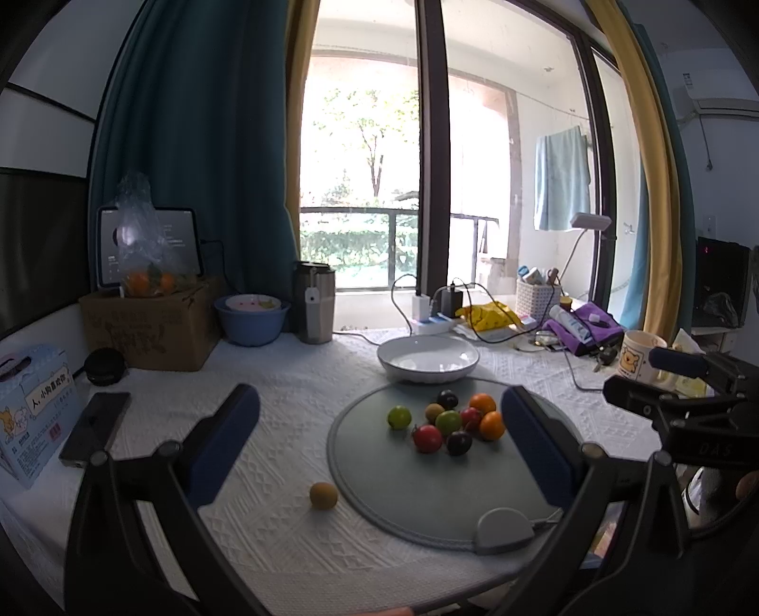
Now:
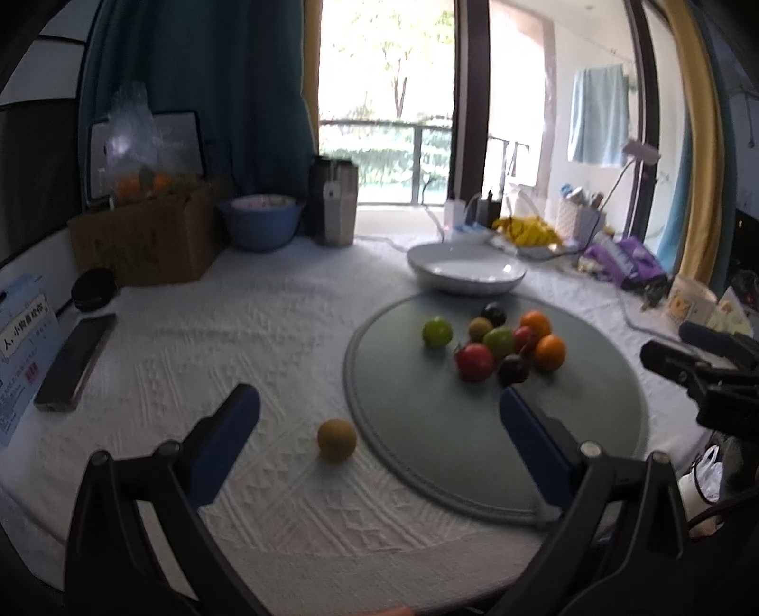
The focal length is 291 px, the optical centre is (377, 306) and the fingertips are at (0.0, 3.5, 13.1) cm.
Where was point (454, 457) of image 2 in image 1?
[411, 506]
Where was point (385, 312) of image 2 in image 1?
[359, 402]
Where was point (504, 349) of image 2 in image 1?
[453, 426]
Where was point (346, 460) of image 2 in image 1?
[330, 510]
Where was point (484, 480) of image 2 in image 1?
[433, 521]
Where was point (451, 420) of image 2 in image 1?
[409, 481]
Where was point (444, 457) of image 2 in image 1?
[403, 507]
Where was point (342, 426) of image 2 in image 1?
[326, 486]
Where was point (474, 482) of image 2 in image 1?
[426, 523]
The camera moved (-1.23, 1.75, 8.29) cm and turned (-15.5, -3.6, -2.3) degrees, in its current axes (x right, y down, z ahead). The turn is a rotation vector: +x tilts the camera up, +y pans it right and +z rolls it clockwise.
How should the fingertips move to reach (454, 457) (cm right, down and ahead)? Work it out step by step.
Same point in image 1: (411, 506)
Lens distortion: too large to triangulate
Depth ≈ 17.0 cm
Right of the camera ≈ 5.1 cm
Down from the camera ≈ 10.0 cm
Offset = (right, down, depth) - fingertips = (5.1, 10.0, 17.0) - (0.0, 3.5, 13.1) = (5.1, 6.5, 3.9) cm
Between the fingers? no
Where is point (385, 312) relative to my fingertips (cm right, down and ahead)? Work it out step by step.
Same point in image 1: (359, 402)
Lens distortion: small
Corrected for the turn = (359, 402) rotated by (15.5, 3.6, 2.3) degrees = (376, 320)
Shift in x = 376 - 385 = -9 px, too small to triangulate
Depth ≈ 32.6 cm
Right of the camera = (x - centre x) · depth / focal length = (385 - 377) · 32.6 / 291 = 0.9 cm
Down from the camera = (y - centre y) · depth / focal length = (312 - 306) · 32.6 / 291 = 0.7 cm
Offset = (right, down, depth) - fingertips = (0.9, 0.7, 32.6) - (0.0, 3.5, 13.1) = (0.9, -2.8, 19.5) cm
Between the fingers? no
